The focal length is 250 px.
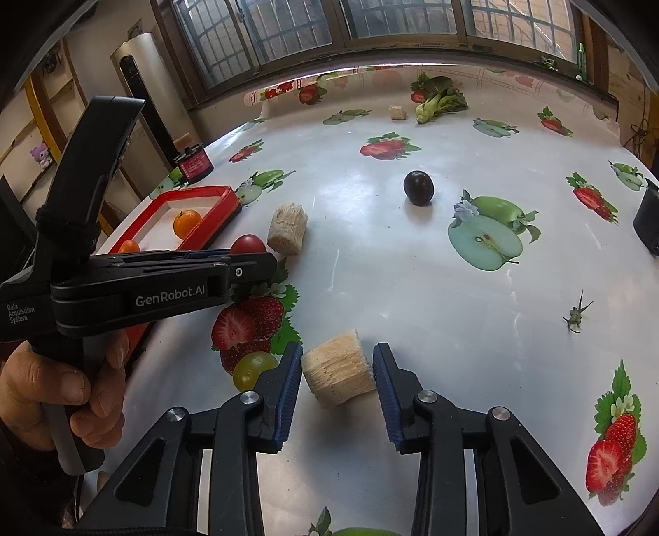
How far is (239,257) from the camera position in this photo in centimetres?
15.1

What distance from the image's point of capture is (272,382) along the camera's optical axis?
0.086 meters

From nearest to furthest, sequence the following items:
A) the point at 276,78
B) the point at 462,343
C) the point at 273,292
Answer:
1. the point at 462,343
2. the point at 273,292
3. the point at 276,78

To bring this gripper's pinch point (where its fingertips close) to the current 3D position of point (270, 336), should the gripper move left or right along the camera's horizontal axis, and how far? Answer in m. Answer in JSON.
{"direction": "left", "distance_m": 0.043}

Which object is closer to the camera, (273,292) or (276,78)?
(273,292)

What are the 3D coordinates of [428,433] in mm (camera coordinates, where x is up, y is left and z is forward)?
(-45, -28, 63)

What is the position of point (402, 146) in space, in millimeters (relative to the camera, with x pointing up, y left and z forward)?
(170, -82, 273)

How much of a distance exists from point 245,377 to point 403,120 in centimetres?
41.0

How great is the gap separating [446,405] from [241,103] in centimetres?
192.8

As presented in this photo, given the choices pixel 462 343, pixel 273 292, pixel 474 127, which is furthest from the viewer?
pixel 474 127

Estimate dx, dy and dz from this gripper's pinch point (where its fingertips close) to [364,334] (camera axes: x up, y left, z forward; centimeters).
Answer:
(0.8, -1.5, 1.4)

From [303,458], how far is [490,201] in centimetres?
23.6

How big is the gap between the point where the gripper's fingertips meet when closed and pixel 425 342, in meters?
0.049

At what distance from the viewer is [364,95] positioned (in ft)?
1.402

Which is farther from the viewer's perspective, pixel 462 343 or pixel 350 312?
pixel 350 312

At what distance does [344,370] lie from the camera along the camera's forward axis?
0.345 ft

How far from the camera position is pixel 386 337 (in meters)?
0.139

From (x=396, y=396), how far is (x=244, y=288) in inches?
5.77

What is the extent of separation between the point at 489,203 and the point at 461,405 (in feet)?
0.553

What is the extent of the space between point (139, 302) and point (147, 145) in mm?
2353

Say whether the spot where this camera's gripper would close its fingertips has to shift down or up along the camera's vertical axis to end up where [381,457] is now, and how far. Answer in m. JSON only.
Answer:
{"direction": "down", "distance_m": 0.047}

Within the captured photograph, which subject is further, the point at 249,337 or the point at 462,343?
the point at 249,337

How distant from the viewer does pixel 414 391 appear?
0.080 m

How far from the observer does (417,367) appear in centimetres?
12.4

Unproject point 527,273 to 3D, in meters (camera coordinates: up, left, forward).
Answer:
(0.007, -0.131, 0.137)

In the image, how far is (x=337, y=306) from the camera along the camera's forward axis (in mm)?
159

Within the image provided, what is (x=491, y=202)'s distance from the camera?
0.184 m
